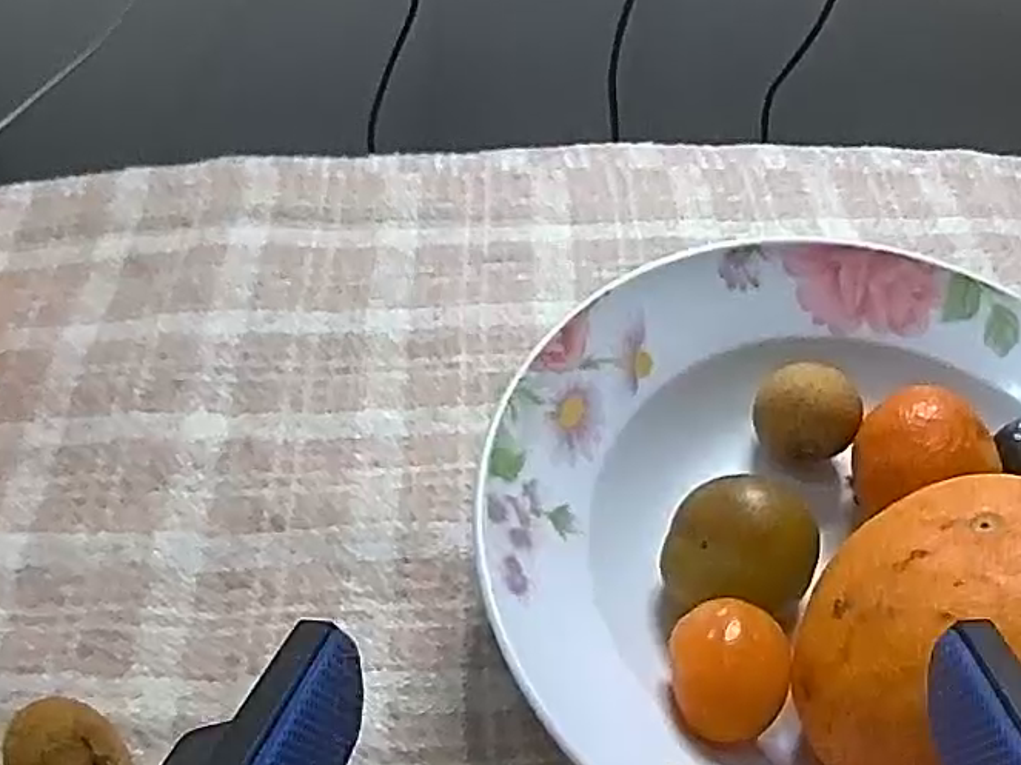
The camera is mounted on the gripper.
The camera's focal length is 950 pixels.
> Measure the width of the small brown fruit at (x=804, y=413) from the image. Roughly is fine.
~3 centimeters
> the flowered plate at (x=633, y=407) vs the tiny tangerine at (x=727, y=650), which is further away
The flowered plate
> Estimate the camera's range to the small brown fruit at (x=804, y=413). Roughly is fine.
~22 centimeters
